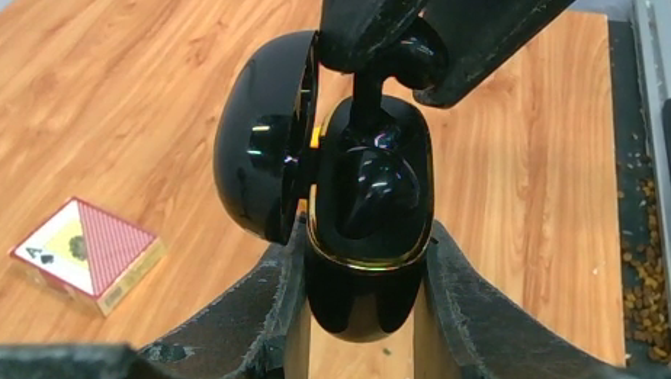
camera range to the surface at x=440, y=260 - 116 mm
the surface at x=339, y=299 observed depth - 110 mm
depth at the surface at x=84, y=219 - 497 mm
